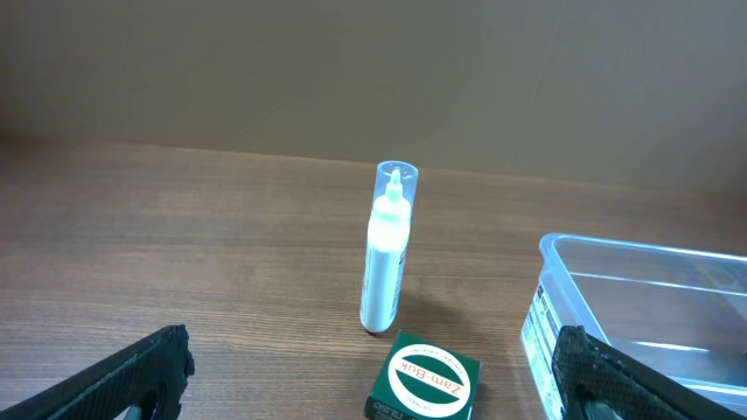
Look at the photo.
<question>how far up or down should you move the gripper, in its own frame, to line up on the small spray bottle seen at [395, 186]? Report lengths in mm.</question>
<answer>Go 31 mm down.</answer>
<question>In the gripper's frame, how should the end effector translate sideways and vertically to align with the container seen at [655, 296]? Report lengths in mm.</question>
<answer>Move the gripper 234 mm to the right and 129 mm down.</answer>
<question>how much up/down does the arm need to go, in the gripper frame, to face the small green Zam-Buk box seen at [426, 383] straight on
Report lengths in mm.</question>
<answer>144 mm down in the wrist view.</answer>
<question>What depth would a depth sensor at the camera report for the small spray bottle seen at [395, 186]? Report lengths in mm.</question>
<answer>Roughly 271 mm from the viewpoint.</answer>
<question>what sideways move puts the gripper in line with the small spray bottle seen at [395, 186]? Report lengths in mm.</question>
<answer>15 mm to the right.</answer>
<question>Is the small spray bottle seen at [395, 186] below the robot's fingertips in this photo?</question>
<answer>No.</answer>
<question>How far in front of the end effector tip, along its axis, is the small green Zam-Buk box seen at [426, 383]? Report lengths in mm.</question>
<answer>Around 107 mm to go.</answer>
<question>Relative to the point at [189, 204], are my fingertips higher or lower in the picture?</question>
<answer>In the picture, the fingertips appear lower than the point at [189, 204].</answer>
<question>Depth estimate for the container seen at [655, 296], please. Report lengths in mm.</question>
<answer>Roughly 311 mm from the viewpoint.</answer>
